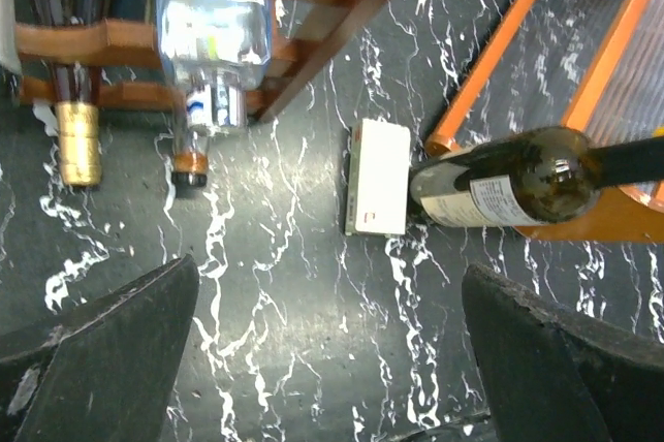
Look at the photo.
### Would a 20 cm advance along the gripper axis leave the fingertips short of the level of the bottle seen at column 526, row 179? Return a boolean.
False

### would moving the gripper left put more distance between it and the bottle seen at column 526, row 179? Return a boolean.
True

